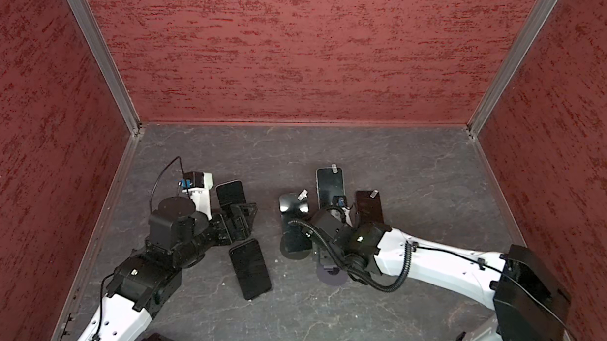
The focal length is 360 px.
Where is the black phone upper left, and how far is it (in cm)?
(227, 193), 91.2 cm
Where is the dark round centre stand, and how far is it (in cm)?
(297, 255), 92.4 cm
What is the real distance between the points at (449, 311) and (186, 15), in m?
0.999
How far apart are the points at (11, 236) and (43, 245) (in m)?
0.107
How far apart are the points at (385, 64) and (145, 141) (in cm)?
81.5
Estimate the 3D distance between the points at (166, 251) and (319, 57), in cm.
72.4
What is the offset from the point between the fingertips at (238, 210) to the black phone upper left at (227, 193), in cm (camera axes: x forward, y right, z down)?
15.9, -5.2, -2.0
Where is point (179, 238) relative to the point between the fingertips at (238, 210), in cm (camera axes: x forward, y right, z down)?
-19.4, -6.5, 1.5
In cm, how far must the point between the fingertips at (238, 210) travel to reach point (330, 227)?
20.5
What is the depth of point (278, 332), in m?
0.817
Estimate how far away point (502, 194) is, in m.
1.121
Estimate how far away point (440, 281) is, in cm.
51.7
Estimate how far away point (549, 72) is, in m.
0.927
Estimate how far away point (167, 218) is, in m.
0.535
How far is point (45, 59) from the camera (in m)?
0.820
